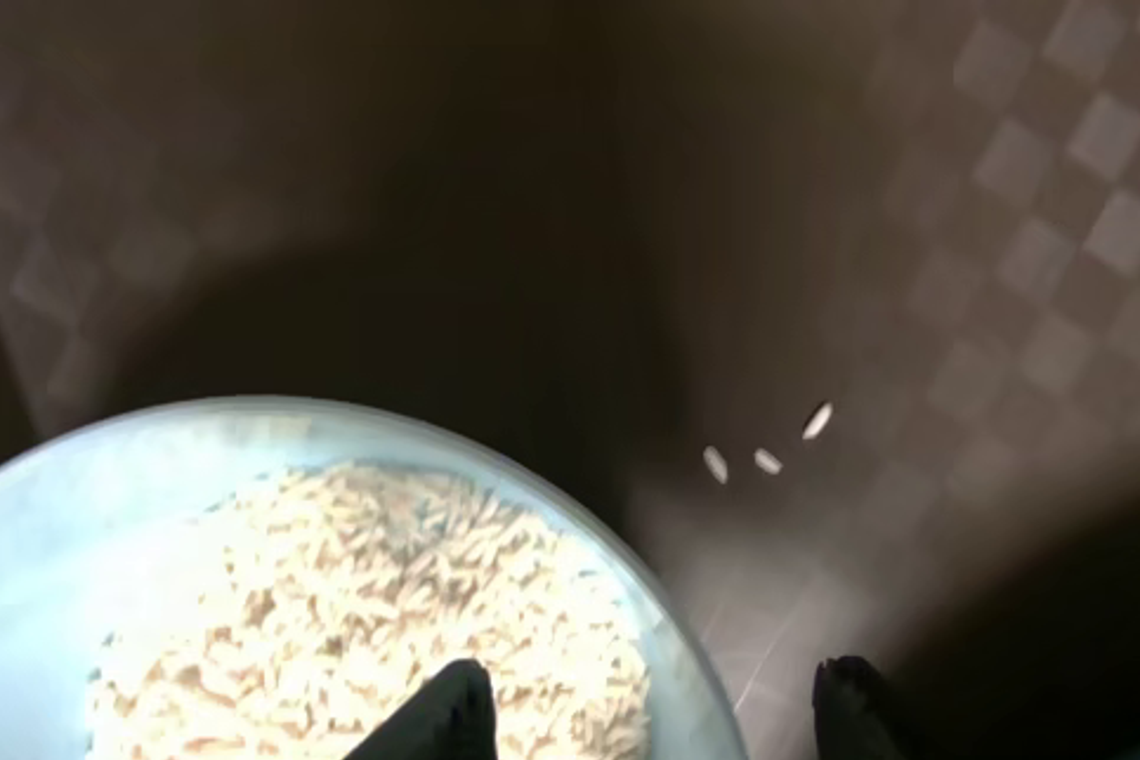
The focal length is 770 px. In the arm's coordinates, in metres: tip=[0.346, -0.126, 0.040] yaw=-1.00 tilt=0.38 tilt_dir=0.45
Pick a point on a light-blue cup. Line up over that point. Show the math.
Light-blue cup: pixel (24, 567)
Where the gripper would land: (640, 603)
Error right in the image ≈ -0.085 m
Error up in the image ≈ 0.013 m
Image right, in the arm's axes = (cos(yaw), sin(yaw)) = (cos(-1.00), sin(-1.00)) = (0.540, -0.841)
Image up, in the arm's axes = (-sin(yaw), cos(yaw)) = (0.841, 0.540)
Move = error right × image right + error up × image up = -0.085 × (0.540, -0.841) + 0.013 × (0.841, 0.540) = (-0.035, 0.079) m
Goal = tip + move = (0.346, -0.126) + (-0.035, 0.079) = (0.311, -0.047) m
Distance to move = √((-0.035)² + 0.079²) = 0.086 m
Already lined up (within 0.02 m)? 0.086 ≥ 0.02, so no
